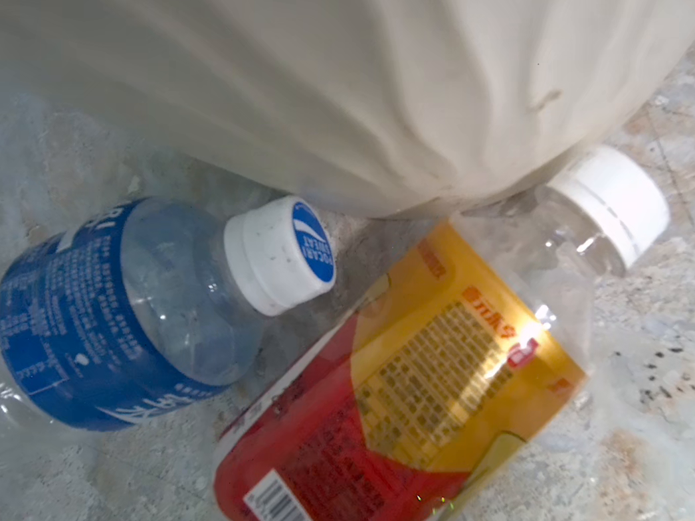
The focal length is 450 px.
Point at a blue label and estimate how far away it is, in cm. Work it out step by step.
Position in the image: (85, 362)
Endpoints: (53, 237), (136, 423)
Size in the image = √((136 - 53)² + (423 - 237)²) = 204 px
Physical size ≈ 5.6 cm
Distance = focal length · physical size / size in the image = 450 · 5.6 / 204 = 12.4 cm
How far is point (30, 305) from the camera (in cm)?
12.3
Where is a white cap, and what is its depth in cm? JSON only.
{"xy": [280, 253], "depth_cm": 12.6}
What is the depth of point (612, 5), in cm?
6.2
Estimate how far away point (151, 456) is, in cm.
18.7
